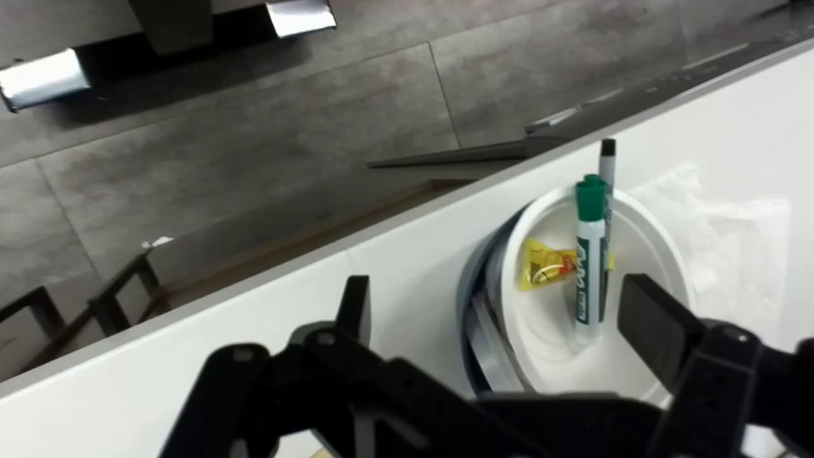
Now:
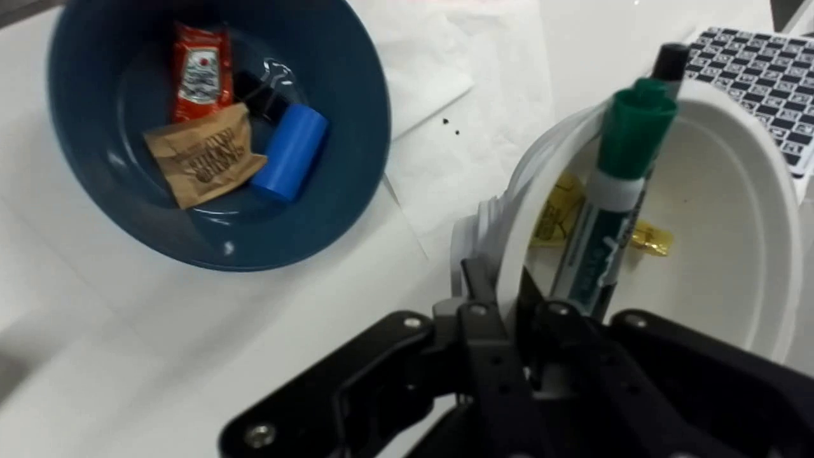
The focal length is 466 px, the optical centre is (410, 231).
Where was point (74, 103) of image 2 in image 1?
[469, 302]
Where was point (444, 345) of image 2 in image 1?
on the gripper
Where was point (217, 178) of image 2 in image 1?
hidden
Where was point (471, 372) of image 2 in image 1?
on the gripper
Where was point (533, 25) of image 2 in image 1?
[781, 229]
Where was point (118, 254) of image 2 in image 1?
hidden
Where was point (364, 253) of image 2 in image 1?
hidden
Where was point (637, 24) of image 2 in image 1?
out of view
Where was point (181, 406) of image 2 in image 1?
out of view
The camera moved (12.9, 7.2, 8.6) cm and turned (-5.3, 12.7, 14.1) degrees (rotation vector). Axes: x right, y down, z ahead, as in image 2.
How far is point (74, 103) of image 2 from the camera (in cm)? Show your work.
Match in image 1: (469, 302)
Lens distortion: small
With the camera's turn undone = (469, 302) rotated by (5.3, -12.7, -14.1) degrees = (376, 255)
Disparity in x = 376 - 74 = 302 px
Pixels from centre = 376 - 410 = -34 px
Depth = (focal length · move right - pixels from centre · move ahead) / disparity = (466 · 12.9 - (-34) · 8.6) / 302 = (6011.4 - (-292.4)) / 302 = 6303.8 / 302 = 20.9 cm
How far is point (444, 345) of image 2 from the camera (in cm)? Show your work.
Match in image 1: it moves with the camera, so can't triangulate
Estimated depth ≈ 12.1 cm
